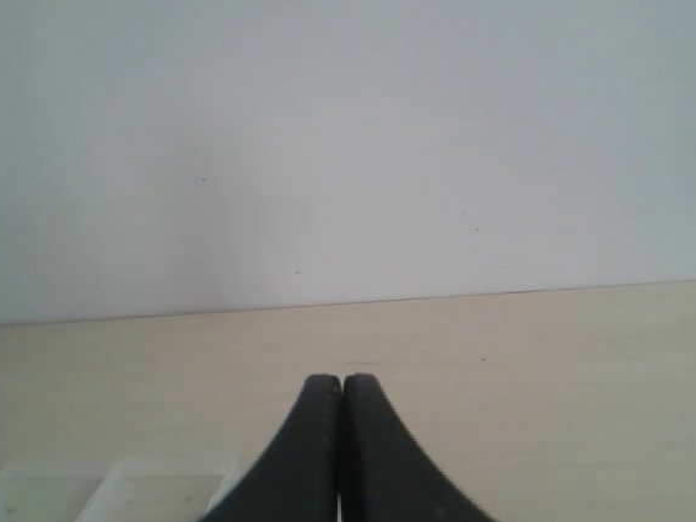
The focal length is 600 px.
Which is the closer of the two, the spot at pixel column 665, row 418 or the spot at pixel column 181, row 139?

spot at pixel column 665, row 418

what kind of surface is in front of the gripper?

it's a plain, light tan surface with a pale wall behind it.

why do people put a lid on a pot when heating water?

a lid keeps the heat in, so the water boils faster.

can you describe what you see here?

a dark gripper points out over a mostly bare tan surface, with a plain pale wall behind it. at the lower left there's something clear or whitish with pale edges, only partly in view.

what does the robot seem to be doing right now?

it's hard to tell, since the gripper is just over the surface with its fingers together and no clear task is showing.

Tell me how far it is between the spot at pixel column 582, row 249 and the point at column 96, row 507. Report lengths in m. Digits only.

0.517

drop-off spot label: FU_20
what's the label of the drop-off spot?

FU_20

